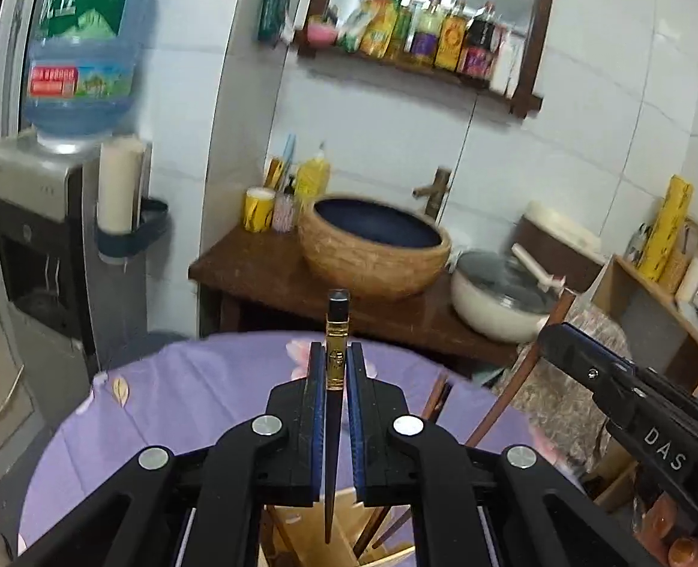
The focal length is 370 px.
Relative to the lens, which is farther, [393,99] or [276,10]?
[393,99]

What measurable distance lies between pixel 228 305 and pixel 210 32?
0.629 metres

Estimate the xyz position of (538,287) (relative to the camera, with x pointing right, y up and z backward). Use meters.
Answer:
(0.461, -0.016, -0.816)

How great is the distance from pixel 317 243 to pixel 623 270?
114.4 centimetres

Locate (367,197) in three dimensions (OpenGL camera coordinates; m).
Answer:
(0.060, 0.270, -1.146)

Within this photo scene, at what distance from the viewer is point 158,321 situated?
0.969m

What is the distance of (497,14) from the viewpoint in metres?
0.815

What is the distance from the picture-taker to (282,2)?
675 mm

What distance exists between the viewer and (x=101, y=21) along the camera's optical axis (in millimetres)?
431

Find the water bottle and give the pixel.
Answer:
(85,51)

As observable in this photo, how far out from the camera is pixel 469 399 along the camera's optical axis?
2.012 feet

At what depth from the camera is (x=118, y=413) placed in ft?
1.337

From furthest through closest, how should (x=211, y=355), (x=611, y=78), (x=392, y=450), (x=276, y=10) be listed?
(x=611, y=78) > (x=276, y=10) > (x=211, y=355) > (x=392, y=450)

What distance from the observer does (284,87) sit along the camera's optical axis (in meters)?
1.013

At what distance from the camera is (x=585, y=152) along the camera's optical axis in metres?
0.983

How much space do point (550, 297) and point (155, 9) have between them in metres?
1.150

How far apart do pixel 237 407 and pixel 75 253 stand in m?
0.452

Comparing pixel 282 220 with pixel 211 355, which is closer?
pixel 211 355
